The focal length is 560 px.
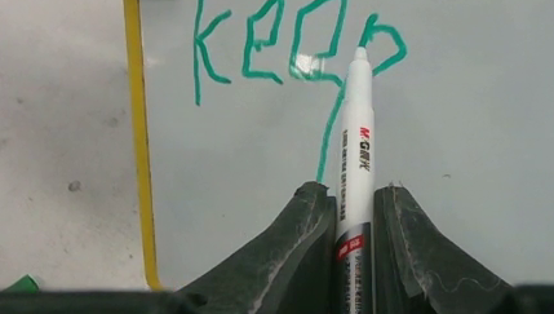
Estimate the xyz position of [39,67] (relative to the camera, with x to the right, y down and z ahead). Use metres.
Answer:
(-0.157, -0.060, 0.400)

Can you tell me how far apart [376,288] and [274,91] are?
124 millimetres

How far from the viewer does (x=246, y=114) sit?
0.771 feet

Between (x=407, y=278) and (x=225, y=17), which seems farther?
(x=225, y=17)

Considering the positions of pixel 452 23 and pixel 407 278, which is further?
pixel 452 23

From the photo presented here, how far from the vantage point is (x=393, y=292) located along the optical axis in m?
0.082

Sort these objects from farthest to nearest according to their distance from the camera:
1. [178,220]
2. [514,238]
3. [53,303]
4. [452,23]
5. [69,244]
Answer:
[69,244]
[178,220]
[514,238]
[452,23]
[53,303]

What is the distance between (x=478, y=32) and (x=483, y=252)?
10.0cm

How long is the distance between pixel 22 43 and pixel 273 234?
1.193ft

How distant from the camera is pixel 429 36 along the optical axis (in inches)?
7.99

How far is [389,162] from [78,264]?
7.49 inches

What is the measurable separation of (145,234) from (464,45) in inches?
6.55

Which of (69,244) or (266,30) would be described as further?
(69,244)

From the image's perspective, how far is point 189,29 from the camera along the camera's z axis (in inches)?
8.75

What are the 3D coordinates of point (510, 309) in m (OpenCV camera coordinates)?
(0.014, 0.009, 0.031)

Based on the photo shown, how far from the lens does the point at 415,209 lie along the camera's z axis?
0.117 meters

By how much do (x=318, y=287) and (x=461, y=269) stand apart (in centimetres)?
2.5

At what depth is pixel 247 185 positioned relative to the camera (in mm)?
251

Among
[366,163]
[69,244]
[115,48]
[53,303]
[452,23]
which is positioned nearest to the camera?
[53,303]

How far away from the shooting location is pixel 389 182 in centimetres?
23.7

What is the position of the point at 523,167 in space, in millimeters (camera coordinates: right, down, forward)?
(101, 5, 218)

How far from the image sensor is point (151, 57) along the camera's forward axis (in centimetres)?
23.1

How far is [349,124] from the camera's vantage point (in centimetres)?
15.6
